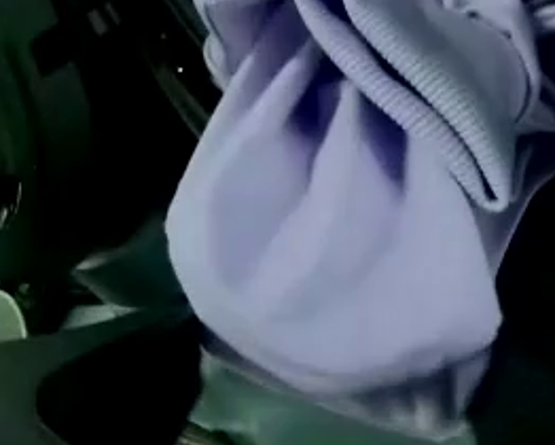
Depth of the point at column 62, row 143 from the viewer? Write numbers in words. nine inches
Let me check the distance from the point at column 62, row 143 to the point at column 189, row 24. Write numbers in words. six inches
In this image, which is closer: the point at column 189, row 24 or the point at column 195, row 126? the point at column 189, row 24
Guess how far the point at column 170, row 90 is from the lens. Write numbers in words. nine inches
